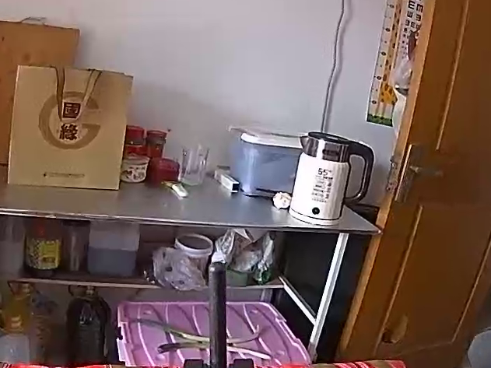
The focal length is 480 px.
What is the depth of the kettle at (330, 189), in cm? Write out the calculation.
Actual size ≈ 24.0 cm
Edge pixels: (324, 222), (340, 136)
Apparent size = √((340 − 324)² + (222 − 136)²) = 87 px
Distance from the camera = focal length × actual size ÷ apparent size = 480 × 24.0 ÷ 87 = 132.4 cm
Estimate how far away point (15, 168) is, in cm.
116.9
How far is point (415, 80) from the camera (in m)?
1.241
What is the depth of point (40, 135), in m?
1.159
